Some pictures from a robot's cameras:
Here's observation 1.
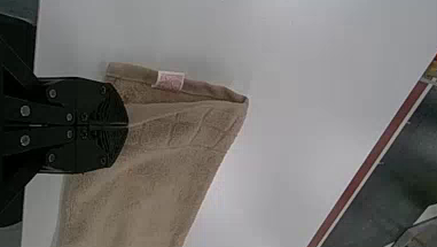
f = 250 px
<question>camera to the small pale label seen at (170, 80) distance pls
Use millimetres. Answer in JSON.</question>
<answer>{"answer_mm": 239}</answer>
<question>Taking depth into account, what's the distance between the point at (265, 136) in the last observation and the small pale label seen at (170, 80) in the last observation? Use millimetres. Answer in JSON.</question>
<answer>{"answer_mm": 169}</answer>
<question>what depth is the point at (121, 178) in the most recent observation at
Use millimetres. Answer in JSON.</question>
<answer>{"answer_mm": 266}</answer>
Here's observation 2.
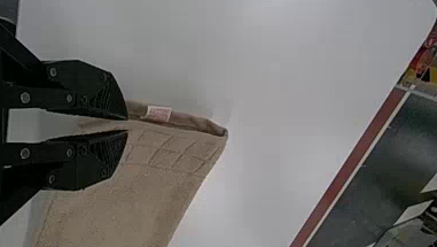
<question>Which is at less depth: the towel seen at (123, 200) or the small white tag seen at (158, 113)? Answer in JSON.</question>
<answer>{"answer": "small white tag"}</answer>
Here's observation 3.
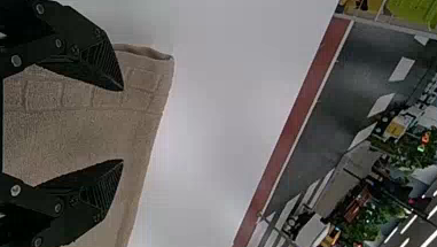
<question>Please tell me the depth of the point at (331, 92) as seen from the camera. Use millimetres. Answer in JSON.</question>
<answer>{"answer_mm": 3355}</answer>
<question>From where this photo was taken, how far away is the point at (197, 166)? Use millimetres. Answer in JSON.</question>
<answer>{"answer_mm": 449}</answer>
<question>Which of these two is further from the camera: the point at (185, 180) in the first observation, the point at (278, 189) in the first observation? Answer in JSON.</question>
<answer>{"answer": "point at (278, 189) in the first observation"}</answer>
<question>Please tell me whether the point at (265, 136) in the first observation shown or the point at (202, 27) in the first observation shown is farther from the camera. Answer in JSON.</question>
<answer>{"answer": "point at (265, 136) in the first observation shown"}</answer>
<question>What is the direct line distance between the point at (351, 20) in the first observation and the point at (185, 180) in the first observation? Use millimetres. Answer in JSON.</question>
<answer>{"answer_mm": 293}</answer>
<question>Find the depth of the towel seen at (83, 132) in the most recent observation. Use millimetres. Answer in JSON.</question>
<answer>{"answer_mm": 261}</answer>
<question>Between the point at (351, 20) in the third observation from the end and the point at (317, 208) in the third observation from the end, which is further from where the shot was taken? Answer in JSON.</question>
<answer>{"answer": "point at (317, 208) in the third observation from the end"}</answer>
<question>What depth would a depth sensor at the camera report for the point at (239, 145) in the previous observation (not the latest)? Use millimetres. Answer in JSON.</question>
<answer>{"answer_mm": 357}</answer>
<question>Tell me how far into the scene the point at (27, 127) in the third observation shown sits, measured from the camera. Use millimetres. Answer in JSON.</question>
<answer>{"answer_mm": 222}</answer>
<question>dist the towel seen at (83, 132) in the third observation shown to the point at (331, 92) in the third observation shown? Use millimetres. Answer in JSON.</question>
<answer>{"answer_mm": 3537}</answer>
